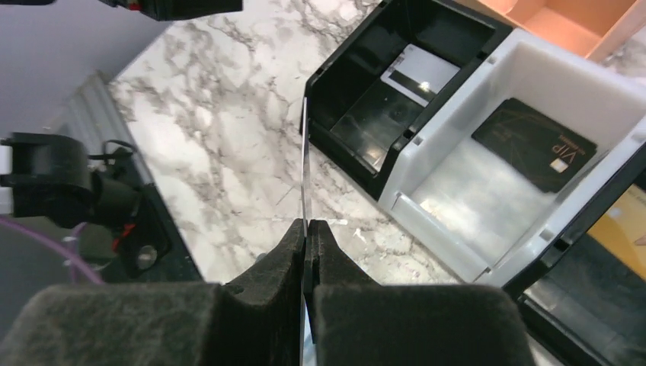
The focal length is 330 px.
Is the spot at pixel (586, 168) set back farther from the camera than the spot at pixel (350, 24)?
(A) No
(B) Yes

A

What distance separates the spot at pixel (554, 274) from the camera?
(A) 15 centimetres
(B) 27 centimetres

B

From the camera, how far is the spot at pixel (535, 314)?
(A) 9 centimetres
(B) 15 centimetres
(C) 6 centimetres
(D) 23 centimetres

D

